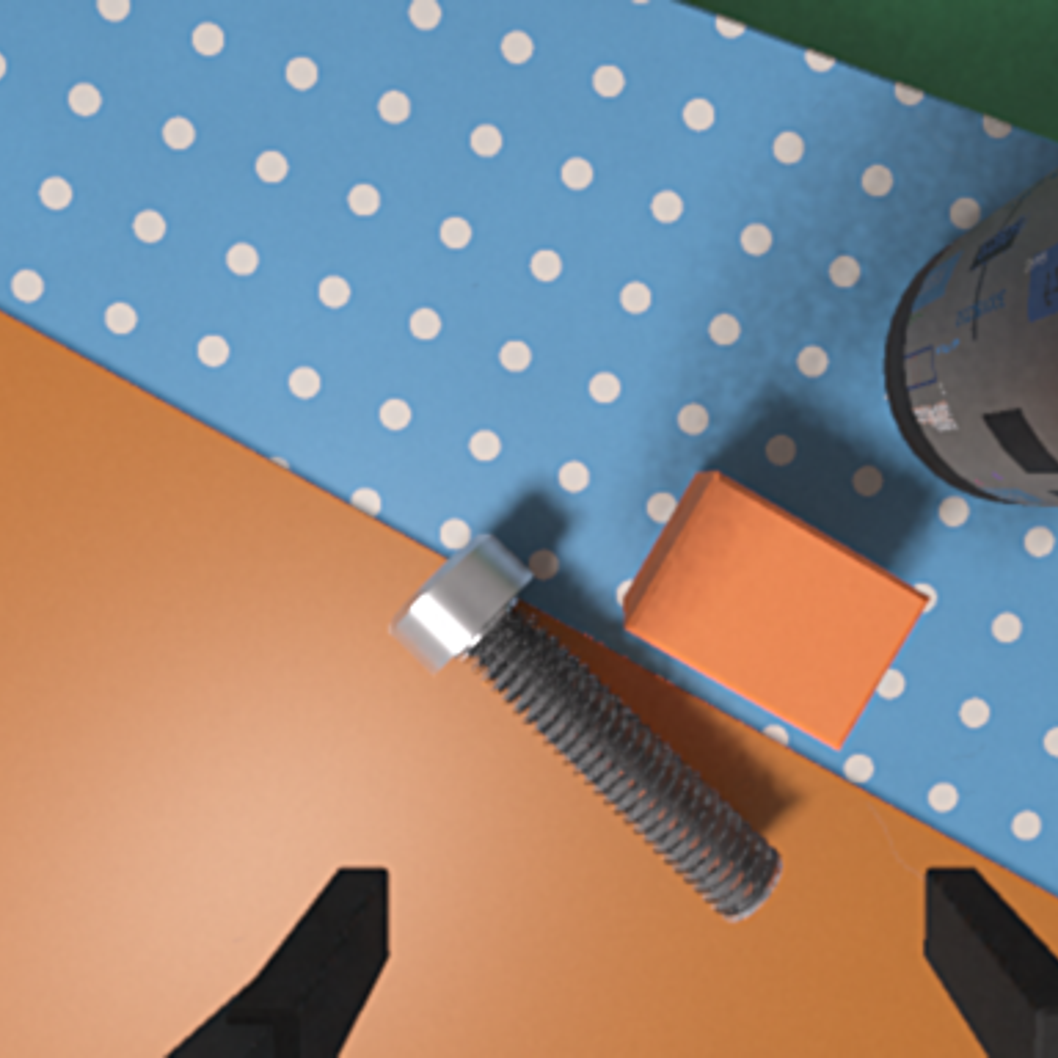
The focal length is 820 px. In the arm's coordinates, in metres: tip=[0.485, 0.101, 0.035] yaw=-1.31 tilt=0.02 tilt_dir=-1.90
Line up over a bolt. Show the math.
Bolt: pixel (588, 725)
Going straight down, the gripper lands at: (636, 707)
Gap right in the picture ≈ -0.011 m
Gap up in the picture ≈ 0.003 m
Picture right, in the arm's axes = (cos(yaw), sin(yaw)) = (cos(-1.31), sin(-1.31)) = (0.258, -0.966)
Picture up, in the arm's axes = (-sin(yaw), cos(yaw)) = (0.966, 0.258)
Move = gap right × picture right + gap up × picture up = -0.011 × (0.258, -0.966) + 0.003 × (0.966, 0.258) = (0.000, 0.011) m
New position = tip + move = (0.485, 0.101) + (0.000, 0.011) = (0.485, 0.112) m
Length of the move = √(0.000² + 0.011²) = 0.011 m
Already lined up (within 0.02 m)? 0.011 < 0.02, so yes
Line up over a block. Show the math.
Block: pixel (770, 607)
Going straight down, the gripper lands at: (636, 707)
Gap right in the picture ≈ 0.025 m
Gap up in the picture ≈ 0.031 m
Picture right, in the arm's axes = (cos(yaw), sin(yaw)) = (cos(-1.31), sin(-1.31)) = (0.258, -0.966)
Picture up, in the arm's axes = (-sin(yaw), cos(yaw)) = (0.966, 0.258)
Move = gap right × picture right + gap up × picture up = 0.025 × (0.258, -0.966) + 0.031 × (0.966, 0.258) = (0.036, -0.016) m
New position = tip + move = (0.485, 0.101) + (0.036, -0.016) = (0.521, 0.085) m
Length of the move = √(0.036² + (-0.016)²) = 0.039 m
Already lined up (within 0.02 m)? 0.039 ≥ 0.02, so no
